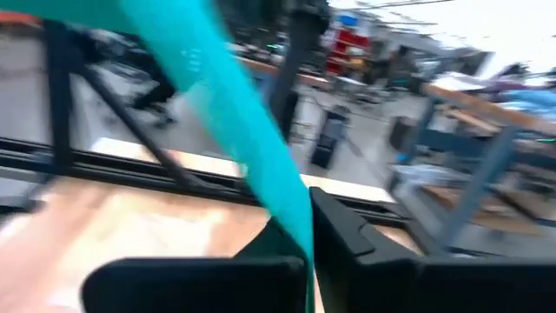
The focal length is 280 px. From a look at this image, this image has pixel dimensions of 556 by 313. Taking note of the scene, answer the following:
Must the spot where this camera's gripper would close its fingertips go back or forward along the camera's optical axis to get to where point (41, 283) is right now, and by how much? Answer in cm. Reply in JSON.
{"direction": "forward", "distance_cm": 22.0}

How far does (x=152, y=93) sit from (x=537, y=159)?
308.2 centimetres

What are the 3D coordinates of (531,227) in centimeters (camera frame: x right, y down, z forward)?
(145.3, 41.5, 157.9)

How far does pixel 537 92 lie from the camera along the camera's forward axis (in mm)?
1423

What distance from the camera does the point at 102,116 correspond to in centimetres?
235.6

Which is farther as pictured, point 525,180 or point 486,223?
point 525,180

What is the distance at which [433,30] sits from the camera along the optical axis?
4557 mm

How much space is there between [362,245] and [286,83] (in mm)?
485

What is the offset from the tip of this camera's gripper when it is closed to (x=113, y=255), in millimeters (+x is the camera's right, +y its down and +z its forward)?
(-241, 123, 281)

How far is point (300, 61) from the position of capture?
20.14 inches

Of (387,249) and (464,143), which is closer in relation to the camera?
(387,249)

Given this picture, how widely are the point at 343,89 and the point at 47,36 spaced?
5.113 metres

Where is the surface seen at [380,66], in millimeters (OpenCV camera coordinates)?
(1833, -1552, 4902)

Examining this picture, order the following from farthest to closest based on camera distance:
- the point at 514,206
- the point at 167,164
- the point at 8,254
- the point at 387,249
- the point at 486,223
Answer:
1. the point at 514,206
2. the point at 486,223
3. the point at 167,164
4. the point at 8,254
5. the point at 387,249

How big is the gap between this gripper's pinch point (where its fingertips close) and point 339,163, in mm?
2820

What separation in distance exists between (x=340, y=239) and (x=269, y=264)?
3.5 centimetres

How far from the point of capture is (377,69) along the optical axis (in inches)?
193.77

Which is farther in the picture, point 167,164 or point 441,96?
point 441,96

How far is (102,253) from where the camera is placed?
387 mm

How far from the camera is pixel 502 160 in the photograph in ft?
4.215

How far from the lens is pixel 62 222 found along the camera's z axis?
1.371 feet

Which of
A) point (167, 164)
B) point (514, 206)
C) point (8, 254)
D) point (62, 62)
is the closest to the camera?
point (8, 254)

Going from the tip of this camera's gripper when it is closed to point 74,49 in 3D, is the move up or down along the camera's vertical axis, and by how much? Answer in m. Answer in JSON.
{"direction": "up", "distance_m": 0.185}

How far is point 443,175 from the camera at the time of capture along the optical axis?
1.765 metres

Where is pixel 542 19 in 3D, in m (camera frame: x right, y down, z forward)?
(3.308, -1.679, 3.456)

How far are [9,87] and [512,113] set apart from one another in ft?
11.667

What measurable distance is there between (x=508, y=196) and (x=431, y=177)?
0.659 meters
